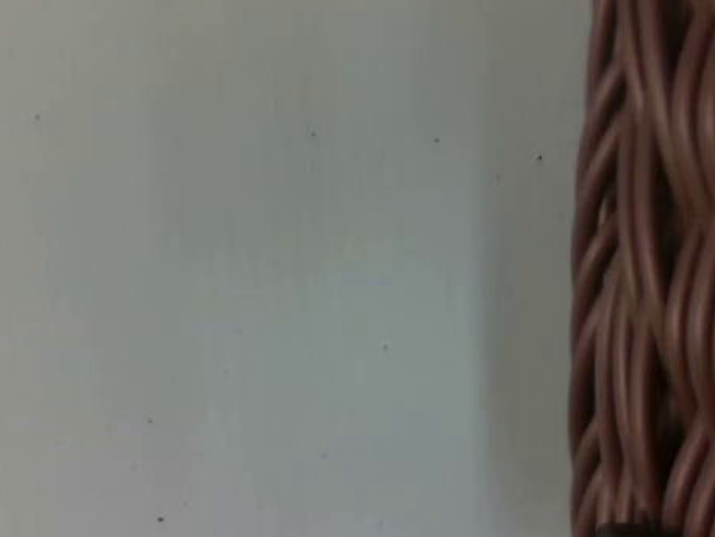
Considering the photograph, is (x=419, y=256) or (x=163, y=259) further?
(x=419, y=256)

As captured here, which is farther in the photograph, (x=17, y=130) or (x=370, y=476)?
(x=370, y=476)

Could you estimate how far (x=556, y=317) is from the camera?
276 mm

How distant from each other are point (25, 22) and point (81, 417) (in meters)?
0.089

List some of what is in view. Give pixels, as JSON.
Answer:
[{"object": "woven wall", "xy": [692, 248]}]

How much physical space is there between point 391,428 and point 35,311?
0.325 ft

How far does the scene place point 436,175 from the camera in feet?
0.829

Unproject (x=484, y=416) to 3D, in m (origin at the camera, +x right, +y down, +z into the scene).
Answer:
(0.036, 0.042, 0.271)

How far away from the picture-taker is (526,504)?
282 millimetres

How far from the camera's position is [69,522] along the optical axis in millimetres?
224

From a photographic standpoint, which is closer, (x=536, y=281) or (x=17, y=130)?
(x=17, y=130)

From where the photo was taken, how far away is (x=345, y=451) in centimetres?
25.3

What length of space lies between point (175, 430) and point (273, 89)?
0.281ft

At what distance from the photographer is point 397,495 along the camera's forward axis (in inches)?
10.33

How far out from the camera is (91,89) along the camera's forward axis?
0.697 ft

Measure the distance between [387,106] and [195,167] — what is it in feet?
0.171

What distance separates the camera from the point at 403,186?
249 mm

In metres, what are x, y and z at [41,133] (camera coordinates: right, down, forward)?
(-0.069, -0.029, 0.209)
